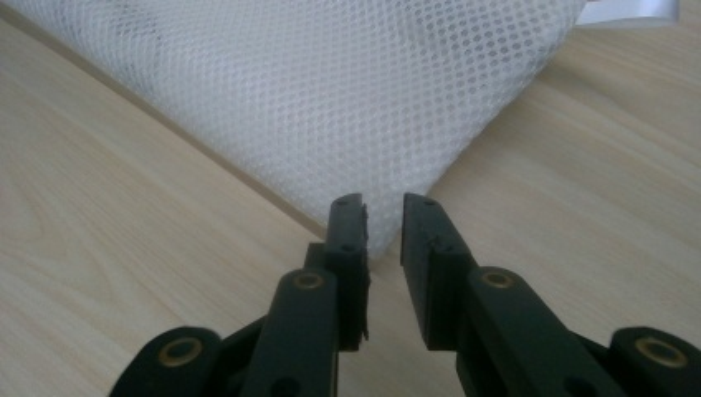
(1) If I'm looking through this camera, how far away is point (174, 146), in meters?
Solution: 0.17 m
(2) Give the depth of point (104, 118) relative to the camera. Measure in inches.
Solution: 7 in
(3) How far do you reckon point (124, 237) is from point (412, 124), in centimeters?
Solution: 13 cm
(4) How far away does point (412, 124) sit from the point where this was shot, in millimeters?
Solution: 135 mm
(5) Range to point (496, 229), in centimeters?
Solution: 15 cm
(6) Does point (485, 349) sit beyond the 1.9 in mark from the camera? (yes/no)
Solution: yes
